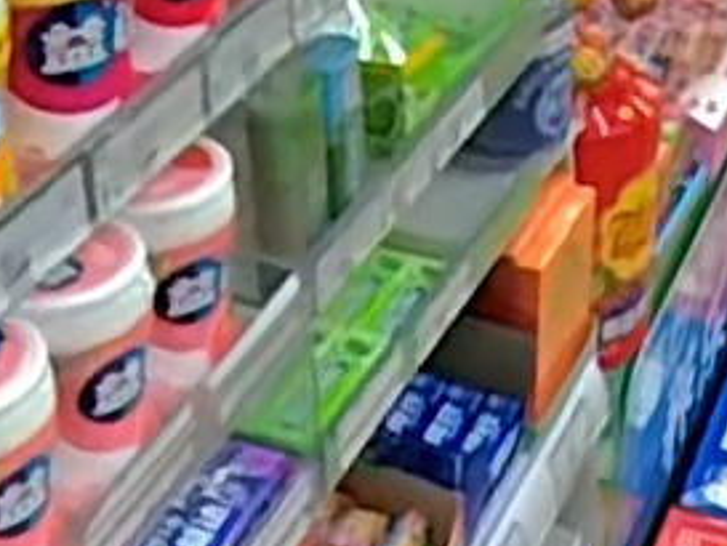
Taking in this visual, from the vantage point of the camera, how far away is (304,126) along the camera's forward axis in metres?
0.609

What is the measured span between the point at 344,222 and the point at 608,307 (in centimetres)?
48.9

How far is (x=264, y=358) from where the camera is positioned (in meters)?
0.594

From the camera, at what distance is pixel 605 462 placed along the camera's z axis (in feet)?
4.845

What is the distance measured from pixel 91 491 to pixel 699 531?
3.378 ft

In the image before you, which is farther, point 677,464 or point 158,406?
point 677,464

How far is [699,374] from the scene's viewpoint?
160.7cm

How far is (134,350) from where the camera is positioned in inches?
20.35

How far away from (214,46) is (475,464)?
38.5 cm

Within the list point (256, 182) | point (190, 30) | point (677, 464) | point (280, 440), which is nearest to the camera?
point (190, 30)

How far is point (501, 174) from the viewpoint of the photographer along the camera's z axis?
87.1 cm

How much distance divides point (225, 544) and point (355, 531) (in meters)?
0.209

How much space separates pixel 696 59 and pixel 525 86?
55.8 centimetres

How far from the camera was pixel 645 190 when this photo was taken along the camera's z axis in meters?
1.119

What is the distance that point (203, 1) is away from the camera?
0.521 metres

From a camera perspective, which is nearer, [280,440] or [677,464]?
[280,440]

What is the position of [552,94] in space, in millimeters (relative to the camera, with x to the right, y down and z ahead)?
(98, -93, 870)

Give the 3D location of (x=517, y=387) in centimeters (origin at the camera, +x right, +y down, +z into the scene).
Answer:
(8.3, 6.2, 91.1)

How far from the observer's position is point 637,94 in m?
1.106

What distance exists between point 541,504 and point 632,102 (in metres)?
0.292

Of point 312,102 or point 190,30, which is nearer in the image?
point 190,30

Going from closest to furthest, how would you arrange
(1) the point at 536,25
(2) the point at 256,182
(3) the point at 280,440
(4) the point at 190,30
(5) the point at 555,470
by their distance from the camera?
(4) the point at 190,30, (2) the point at 256,182, (3) the point at 280,440, (1) the point at 536,25, (5) the point at 555,470

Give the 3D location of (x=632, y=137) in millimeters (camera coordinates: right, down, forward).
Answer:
(176, -89, 1098)
